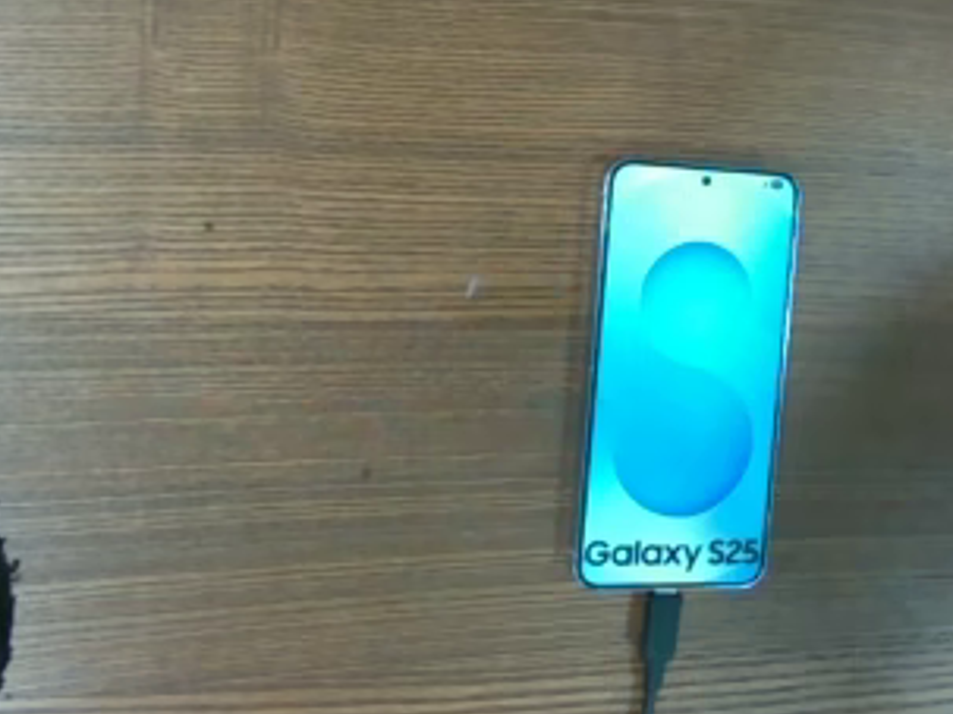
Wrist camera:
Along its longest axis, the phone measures 14.4 cm.
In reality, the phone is 6.8 cm wide.
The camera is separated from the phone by 34.6 cm.
